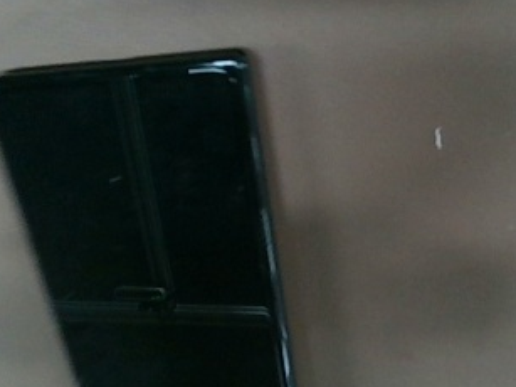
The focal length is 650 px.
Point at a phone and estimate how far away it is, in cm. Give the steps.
Location: (152, 283)
Edge pixels: (49, 302), (280, 270)
Apparent size = √((280 − 49)² + (302 − 270)²) = 233 px
Actual size ≈ 7.2 cm
Depth = focal length × actual size / apparent size = 650 × 7.2 / 233 = 20.1 cm
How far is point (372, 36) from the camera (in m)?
0.166
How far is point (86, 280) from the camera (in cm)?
19.3
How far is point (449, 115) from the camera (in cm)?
17.4
